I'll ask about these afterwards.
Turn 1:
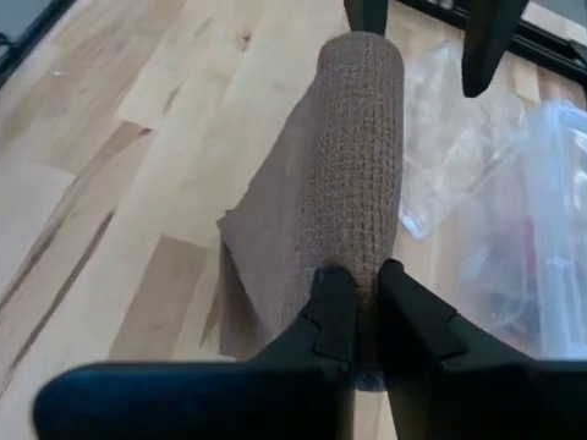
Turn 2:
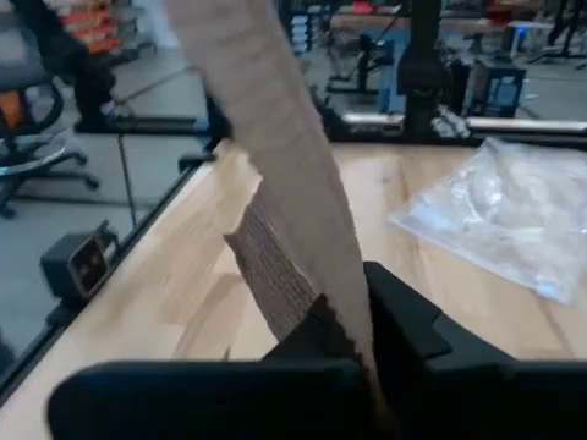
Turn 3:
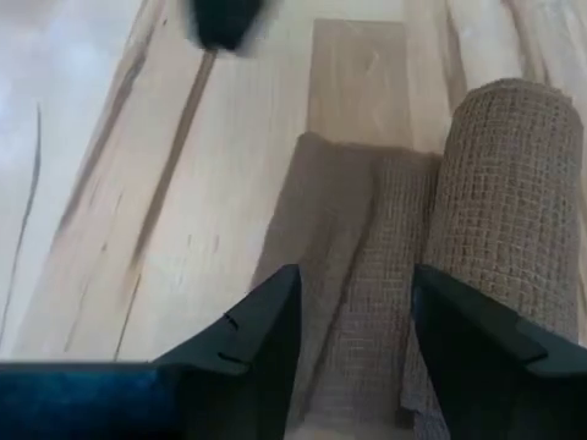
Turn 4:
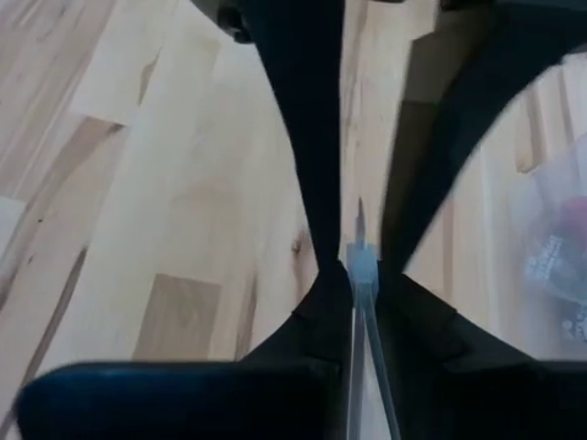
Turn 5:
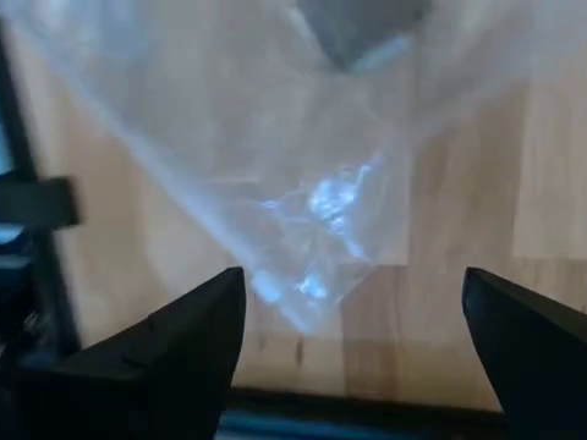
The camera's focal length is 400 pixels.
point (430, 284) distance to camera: 7.0 inches
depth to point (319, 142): 6.7 inches
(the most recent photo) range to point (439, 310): 7.1 inches
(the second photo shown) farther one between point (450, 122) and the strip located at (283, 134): point (450, 122)
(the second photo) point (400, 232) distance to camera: 17.8 inches
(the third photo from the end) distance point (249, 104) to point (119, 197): 2.5 inches
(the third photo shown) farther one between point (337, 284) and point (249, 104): point (249, 104)
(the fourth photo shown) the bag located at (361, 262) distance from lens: 4.1 inches
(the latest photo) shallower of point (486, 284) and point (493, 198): point (486, 284)
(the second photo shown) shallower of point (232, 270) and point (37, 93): point (232, 270)
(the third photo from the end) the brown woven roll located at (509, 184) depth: 4.2 inches
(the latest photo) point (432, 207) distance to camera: 6.6 inches
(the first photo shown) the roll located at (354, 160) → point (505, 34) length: 3.2 inches
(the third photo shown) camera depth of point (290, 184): 6.0 inches
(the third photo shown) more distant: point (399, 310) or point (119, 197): point (119, 197)
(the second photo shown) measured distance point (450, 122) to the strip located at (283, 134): 27.9 inches
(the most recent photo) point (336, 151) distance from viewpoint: 6.7 inches
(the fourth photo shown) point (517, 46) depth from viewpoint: 3.3 inches
